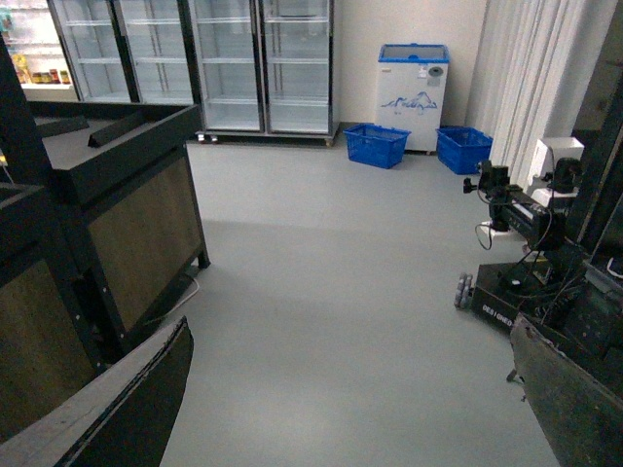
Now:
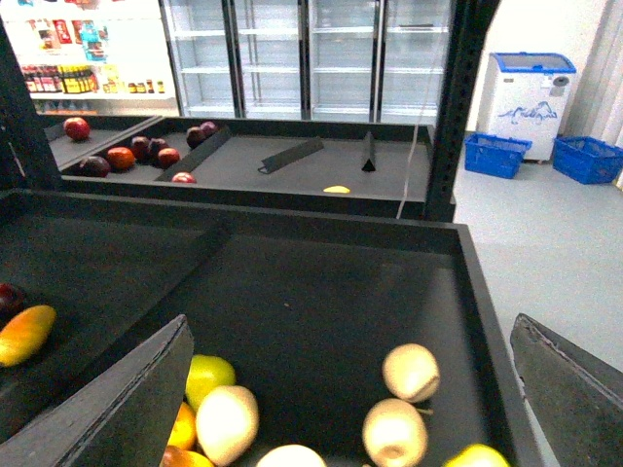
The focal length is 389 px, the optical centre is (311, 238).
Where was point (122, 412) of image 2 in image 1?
on the gripper
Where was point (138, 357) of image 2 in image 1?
on the gripper
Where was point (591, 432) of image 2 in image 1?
on the gripper
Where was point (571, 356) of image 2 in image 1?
on the gripper
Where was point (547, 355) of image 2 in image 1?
on the gripper
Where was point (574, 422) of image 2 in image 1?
on the gripper
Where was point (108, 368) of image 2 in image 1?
on the gripper
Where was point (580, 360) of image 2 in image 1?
on the gripper
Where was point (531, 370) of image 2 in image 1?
on the gripper
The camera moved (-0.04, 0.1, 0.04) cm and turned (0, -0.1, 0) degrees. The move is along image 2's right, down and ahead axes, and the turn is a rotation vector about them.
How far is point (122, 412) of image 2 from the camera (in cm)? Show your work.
Same point in image 1: it moves with the camera, so can't triangulate
Depth by eye ≈ 7.2 cm
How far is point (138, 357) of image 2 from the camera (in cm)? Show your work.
Same point in image 1: it moves with the camera, so can't triangulate
Depth by eye ≈ 8.0 cm
